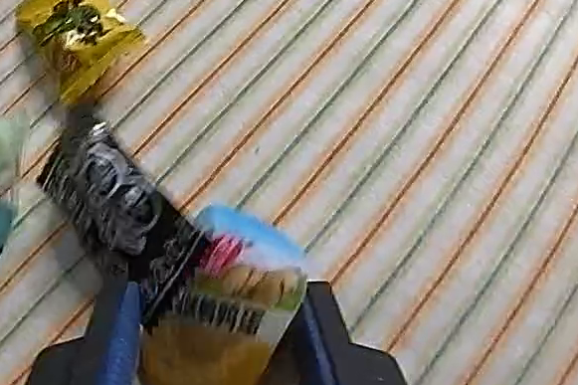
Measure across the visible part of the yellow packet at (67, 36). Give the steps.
Actual size: about 2.3 cm
Opposite edges: (42, 55), (112, 6)
Apparent size = sqrt((112 - 42)^2 + (55 - 6)^2) = 85 px
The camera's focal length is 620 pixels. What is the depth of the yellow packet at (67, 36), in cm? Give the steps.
Distance = focal length * actual size / apparent size = 620 * 2.3 / 85 = 16.8 cm
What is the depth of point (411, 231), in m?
0.132
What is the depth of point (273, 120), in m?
0.150
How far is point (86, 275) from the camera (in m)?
0.137
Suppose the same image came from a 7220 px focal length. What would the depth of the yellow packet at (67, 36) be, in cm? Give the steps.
Distance = focal length * actual size / apparent size = 7220 * 2.3 / 85 = 195.4 cm
